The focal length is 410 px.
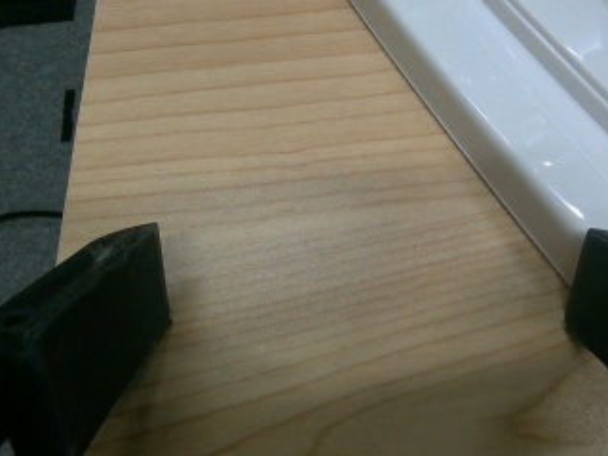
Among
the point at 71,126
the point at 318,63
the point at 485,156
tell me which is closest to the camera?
the point at 485,156

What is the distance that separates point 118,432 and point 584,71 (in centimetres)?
15.6

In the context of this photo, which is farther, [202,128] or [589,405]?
[202,128]

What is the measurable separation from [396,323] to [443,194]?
3.7 cm

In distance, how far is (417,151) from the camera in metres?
0.11

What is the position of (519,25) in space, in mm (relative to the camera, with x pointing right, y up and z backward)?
(67, 63, -123)

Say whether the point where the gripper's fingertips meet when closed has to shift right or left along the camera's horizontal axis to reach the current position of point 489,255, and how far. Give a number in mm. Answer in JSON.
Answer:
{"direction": "right", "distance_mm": 29}

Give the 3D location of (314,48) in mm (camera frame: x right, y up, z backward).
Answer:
(4, 58, -132)

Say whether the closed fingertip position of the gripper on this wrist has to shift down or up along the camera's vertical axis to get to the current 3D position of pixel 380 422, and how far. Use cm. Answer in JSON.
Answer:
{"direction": "down", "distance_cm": 3.5}

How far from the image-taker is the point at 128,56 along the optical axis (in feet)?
0.44

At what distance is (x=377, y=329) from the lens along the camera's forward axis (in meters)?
0.09

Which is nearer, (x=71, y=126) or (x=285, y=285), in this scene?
(x=285, y=285)

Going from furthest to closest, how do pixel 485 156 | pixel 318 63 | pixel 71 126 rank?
pixel 71 126 → pixel 318 63 → pixel 485 156

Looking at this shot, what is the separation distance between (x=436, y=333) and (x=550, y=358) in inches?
1.02

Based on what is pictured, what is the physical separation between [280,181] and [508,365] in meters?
0.07

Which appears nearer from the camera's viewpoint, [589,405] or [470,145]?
[589,405]

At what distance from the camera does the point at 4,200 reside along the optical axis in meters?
0.82

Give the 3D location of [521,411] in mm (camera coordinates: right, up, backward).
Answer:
(47, -39, -85)

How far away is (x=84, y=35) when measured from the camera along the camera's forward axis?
3.304ft

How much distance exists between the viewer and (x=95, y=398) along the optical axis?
2.51 inches

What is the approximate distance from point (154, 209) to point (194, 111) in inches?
1.31

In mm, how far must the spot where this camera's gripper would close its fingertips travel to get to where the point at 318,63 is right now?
62

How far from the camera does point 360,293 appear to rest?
9.8cm

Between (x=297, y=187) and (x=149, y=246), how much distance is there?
4.5 centimetres

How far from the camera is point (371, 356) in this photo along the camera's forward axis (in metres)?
0.09

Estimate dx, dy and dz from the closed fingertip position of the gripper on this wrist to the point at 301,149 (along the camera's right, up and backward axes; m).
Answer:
(-0.018, 0.029, -0.004)

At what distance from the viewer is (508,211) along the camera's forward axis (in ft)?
0.35
